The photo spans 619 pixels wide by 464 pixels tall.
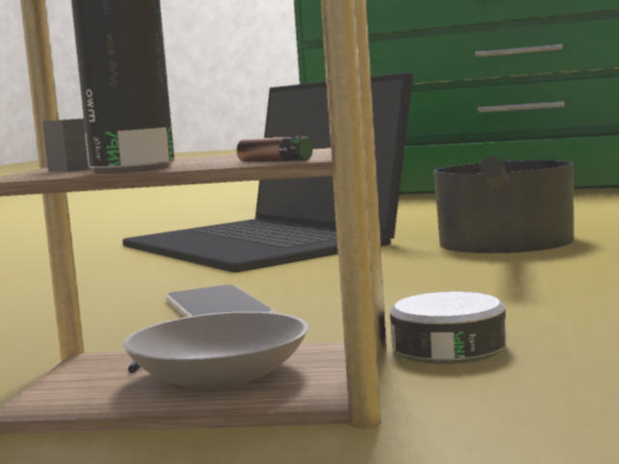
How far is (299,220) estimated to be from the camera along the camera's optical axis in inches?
53.30

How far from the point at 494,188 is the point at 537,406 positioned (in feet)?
1.60

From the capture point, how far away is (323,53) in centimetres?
179.1

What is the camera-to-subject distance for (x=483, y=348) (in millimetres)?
636

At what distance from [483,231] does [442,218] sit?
0.216 ft

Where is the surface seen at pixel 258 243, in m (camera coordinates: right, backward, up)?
(-0.067, -1.193, -0.015)

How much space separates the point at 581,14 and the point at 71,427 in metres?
1.34

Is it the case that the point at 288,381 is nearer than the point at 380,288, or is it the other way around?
the point at 288,381

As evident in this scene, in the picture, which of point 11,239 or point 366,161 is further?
point 11,239

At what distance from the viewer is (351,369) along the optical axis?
0.52 m

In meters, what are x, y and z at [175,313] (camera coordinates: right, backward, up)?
(-0.128, -0.861, -0.078)

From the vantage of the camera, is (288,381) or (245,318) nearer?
(288,381)

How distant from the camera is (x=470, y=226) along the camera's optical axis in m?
1.07

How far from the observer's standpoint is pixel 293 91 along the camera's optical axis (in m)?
1.40

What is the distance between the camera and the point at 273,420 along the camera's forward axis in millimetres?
538

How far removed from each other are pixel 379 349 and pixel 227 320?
0.12 meters

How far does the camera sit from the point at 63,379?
639mm
